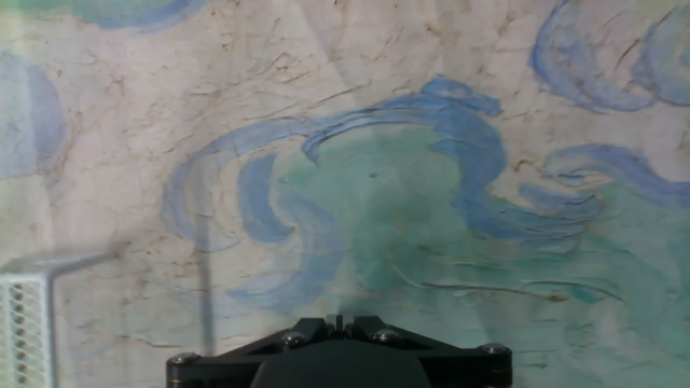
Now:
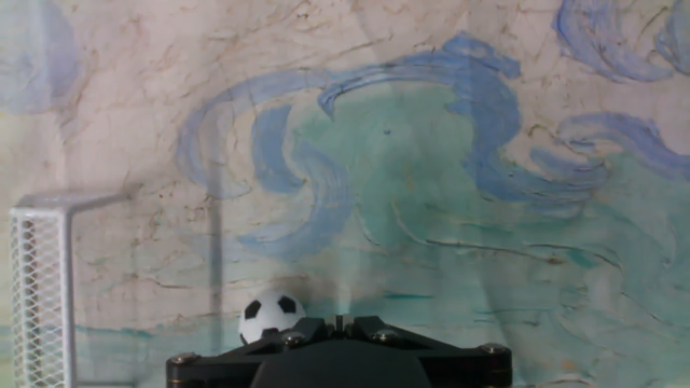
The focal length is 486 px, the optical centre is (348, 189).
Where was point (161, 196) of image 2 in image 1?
[148, 253]
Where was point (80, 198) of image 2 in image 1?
[67, 260]
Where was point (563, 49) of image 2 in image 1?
[541, 84]
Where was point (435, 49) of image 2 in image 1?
[413, 92]
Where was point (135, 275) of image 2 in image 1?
[125, 336]
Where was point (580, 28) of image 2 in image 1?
[557, 63]
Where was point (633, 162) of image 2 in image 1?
[625, 191]
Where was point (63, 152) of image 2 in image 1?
[49, 214]
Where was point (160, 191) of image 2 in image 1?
[147, 248]
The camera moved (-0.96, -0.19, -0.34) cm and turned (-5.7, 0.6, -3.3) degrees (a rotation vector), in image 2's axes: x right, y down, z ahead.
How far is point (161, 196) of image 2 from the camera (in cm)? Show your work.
Match in image 1: (148, 253)
Lens distortion: small
Without the rotation = (148, 253) rotated by (5.7, -0.6, 3.3) degrees = (141, 193)
Parallax in x = 141 - 161 = -20 px
Pixels from centre = 141 - 348 = -207 px
Depth = (focal length × move right - pixels from centre × move ahead) / parallax = (486 × (-0.96) - (-207) × (-0.34)) / (-20) = (-466.56 - 70.38) / (-20) = -536.94 / (-20) = 26.8 cm
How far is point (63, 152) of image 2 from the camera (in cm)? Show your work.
Match in image 1: (49, 214)
Lens distortion: small
Without the rotation = (49, 214) rotated by (5.7, -0.6, 3.3) degrees = (42, 148)
Parallax in x = 42 - 63 = -21 px
Pixels from centre = 42 - 348 = -306 px
Depth = (focal length × move right - pixels from centre × move ahead) / parallax = (486 × (-0.96) - (-306) × (-0.34)) / (-21) = (-466.56 - 104.04) / (-21) = -570.6 / (-21) = 27.2 cm
